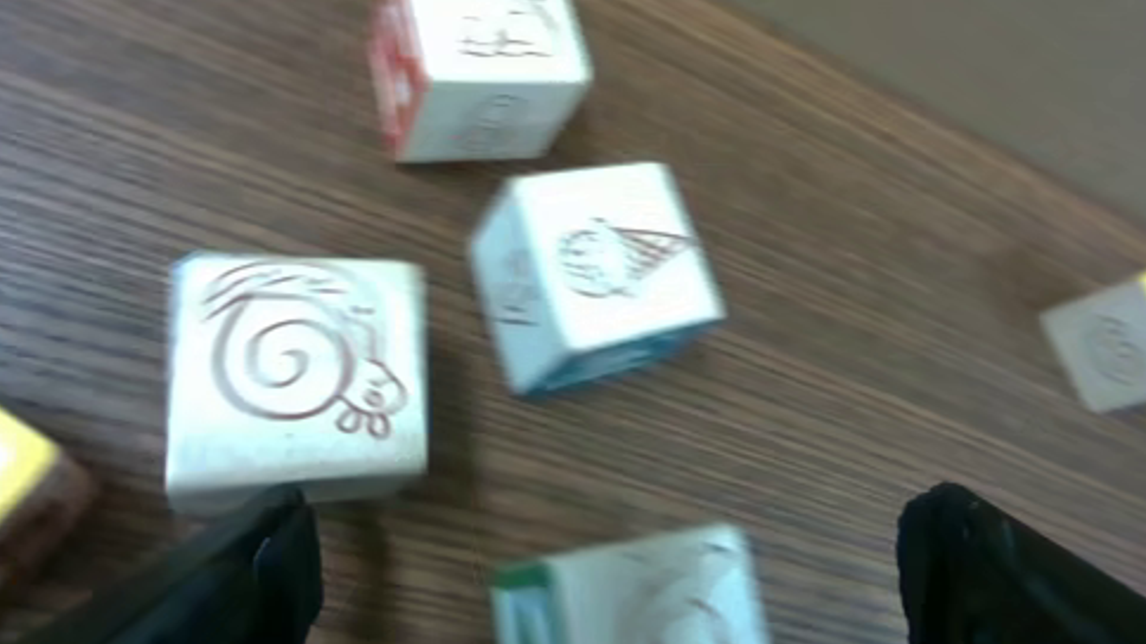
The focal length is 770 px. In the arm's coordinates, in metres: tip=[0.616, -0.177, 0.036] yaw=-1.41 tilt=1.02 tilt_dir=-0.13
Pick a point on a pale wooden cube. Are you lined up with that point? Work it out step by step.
Pale wooden cube: pixel (588, 261)
Where the gripper would land if lowered straight down: (573, 540)
Gap right in the picture ≈ 0.001 m
Gap up in the picture ≈ 0.044 m
Picture right, in the arm's axes = (cos(yaw), sin(yaw)) = (cos(-1.41), sin(-1.41)) = (0.160, -0.987)
Picture up, in the arm's axes = (-sin(yaw), cos(yaw)) = (0.987, 0.160)
Move = gap right × picture right + gap up × picture up = 0.001 × (0.160, -0.987) + 0.044 × (0.987, 0.160) = (0.044, 0.006) m
Goal = tip + move = (0.616, -0.177) + (0.044, 0.006) = (0.660, -0.171) m
Distance to move = √(0.044² + 0.006²) = 0.044 m
Lined up (within 0.02 m)? 0.044 ≥ 0.02, so no
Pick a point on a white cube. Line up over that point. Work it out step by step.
White cube: pixel (299, 403)
Where the gripper would land if lowered straight down: (573, 540)
Gap right in the picture ≈ -0.038 m
Gap up in the picture ≈ 0.014 m
Picture right, in the arm's axes = (cos(yaw), sin(yaw)) = (cos(-1.41), sin(-1.41)) = (0.160, -0.987)
Picture up, in the arm's axes = (-sin(yaw), cos(yaw)) = (0.987, 0.160)
Move = gap right × picture right + gap up × picture up = -0.038 × (0.160, -0.987) + 0.014 × (0.987, 0.160) = (0.008, 0.040) m
Goal = tip + move = (0.616, -0.177) + (0.008, 0.040) = (0.624, -0.137) m
Distance to move = √(0.008² + 0.040²) = 0.041 m
Lined up before the move (within 0.02 m)? 0.041 ≥ 0.02, so no
